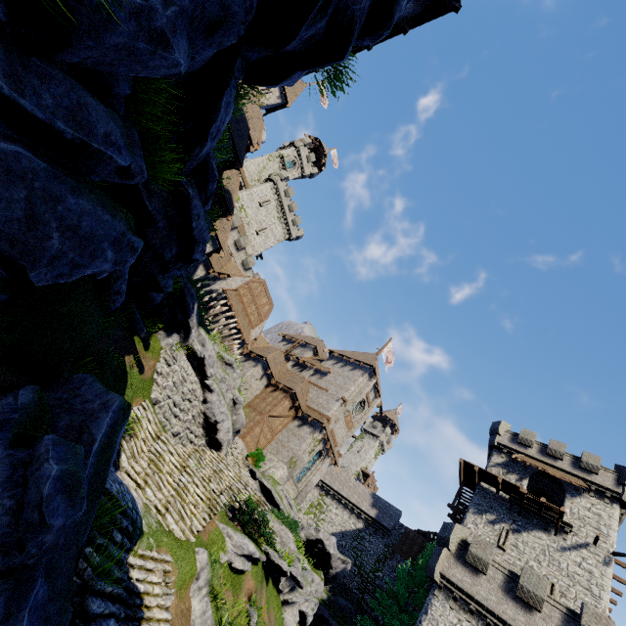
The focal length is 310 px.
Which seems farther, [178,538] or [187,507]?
[187,507]

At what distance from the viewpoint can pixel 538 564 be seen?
24828 millimetres

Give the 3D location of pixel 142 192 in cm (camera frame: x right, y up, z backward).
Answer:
(-425, 300, -779)

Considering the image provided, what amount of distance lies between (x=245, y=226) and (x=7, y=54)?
158ft

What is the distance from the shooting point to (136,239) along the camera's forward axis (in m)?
6.39

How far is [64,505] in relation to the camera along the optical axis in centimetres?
416

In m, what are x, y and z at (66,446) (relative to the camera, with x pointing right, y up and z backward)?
(-3.76, -2.03, -4.76)

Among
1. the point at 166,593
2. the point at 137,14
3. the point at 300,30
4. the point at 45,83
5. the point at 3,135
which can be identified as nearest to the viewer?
the point at 137,14

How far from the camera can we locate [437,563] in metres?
21.5

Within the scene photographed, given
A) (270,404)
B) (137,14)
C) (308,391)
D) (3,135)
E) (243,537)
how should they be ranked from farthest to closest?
1. (308,391)
2. (270,404)
3. (243,537)
4. (3,135)
5. (137,14)

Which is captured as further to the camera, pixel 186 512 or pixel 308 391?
pixel 308 391

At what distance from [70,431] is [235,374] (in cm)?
1334

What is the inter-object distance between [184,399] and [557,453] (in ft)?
115

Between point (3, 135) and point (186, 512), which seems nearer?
point (3, 135)

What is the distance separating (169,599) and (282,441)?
21.5m

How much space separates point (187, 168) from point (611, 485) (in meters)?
40.4

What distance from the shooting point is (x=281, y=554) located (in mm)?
15320

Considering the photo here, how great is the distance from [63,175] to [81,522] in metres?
5.64

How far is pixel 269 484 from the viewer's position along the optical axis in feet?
82.3

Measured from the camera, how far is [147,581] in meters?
8.28

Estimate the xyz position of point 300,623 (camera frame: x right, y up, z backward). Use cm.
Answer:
(-89, -2265, -2283)

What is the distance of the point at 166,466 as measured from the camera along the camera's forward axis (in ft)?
41.0

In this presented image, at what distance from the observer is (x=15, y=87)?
3514 mm
